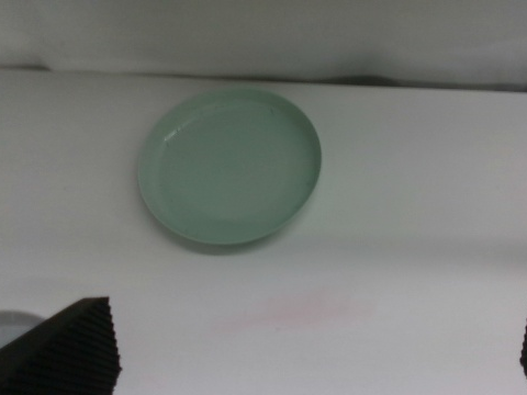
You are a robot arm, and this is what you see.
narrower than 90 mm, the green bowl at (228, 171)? nope
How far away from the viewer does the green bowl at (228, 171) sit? approx. 535 mm
